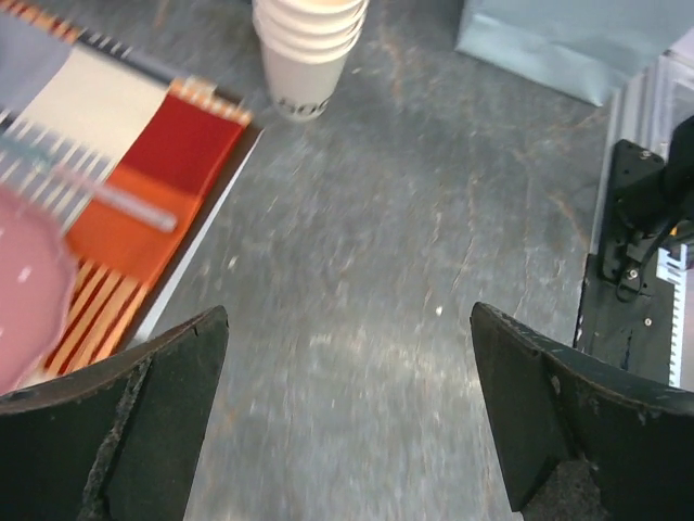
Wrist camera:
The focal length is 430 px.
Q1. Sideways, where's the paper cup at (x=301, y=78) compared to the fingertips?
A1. 43 millimeters to the left, roughly.

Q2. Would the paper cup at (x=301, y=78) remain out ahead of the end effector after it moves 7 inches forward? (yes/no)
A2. Yes

